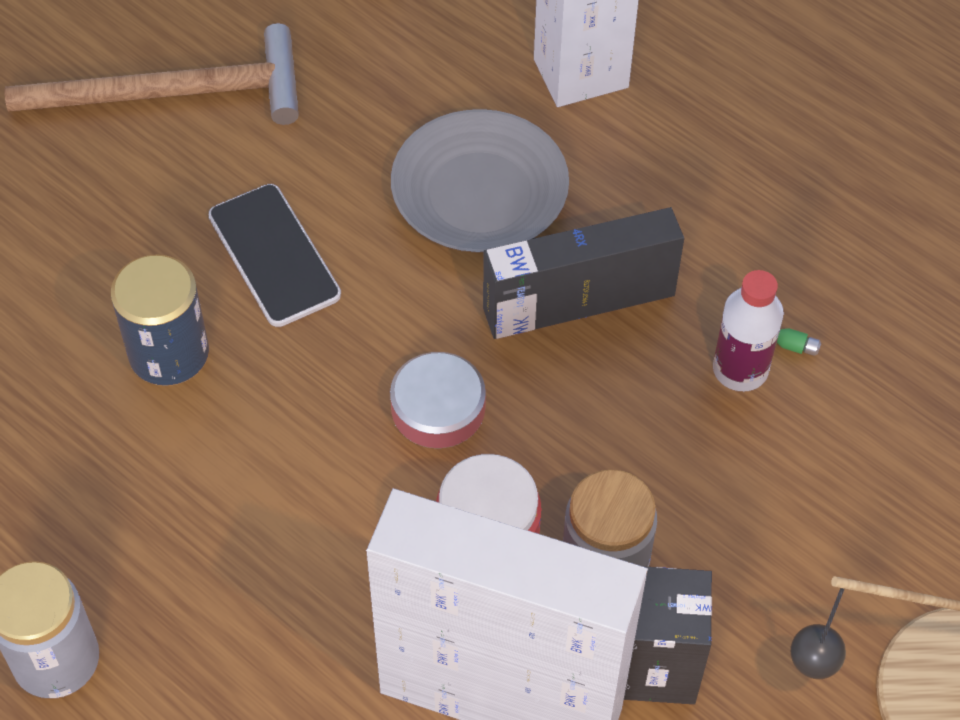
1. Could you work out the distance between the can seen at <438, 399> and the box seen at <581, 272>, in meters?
About 0.17 m, straight-line.
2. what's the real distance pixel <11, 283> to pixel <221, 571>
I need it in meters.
Estimated: 0.37 m.
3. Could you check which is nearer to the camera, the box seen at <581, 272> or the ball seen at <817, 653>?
The ball sits closer.
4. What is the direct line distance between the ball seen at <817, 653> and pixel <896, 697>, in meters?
About 0.14 m.
